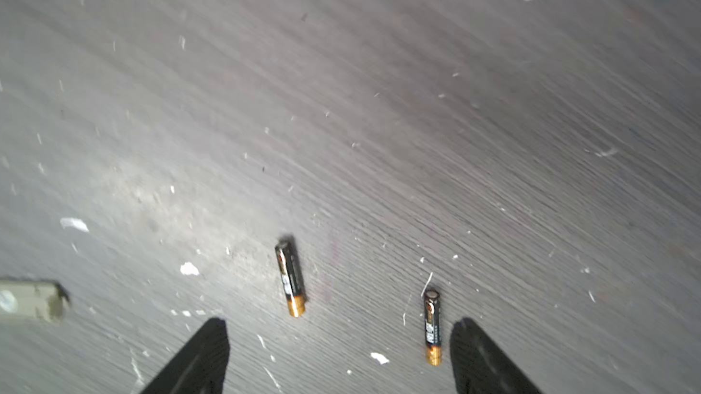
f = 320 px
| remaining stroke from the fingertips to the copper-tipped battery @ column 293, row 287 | 8 centimetres |
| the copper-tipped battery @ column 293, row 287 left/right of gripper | left |
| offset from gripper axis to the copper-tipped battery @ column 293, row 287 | 3 centimetres left, then 7 centimetres down |
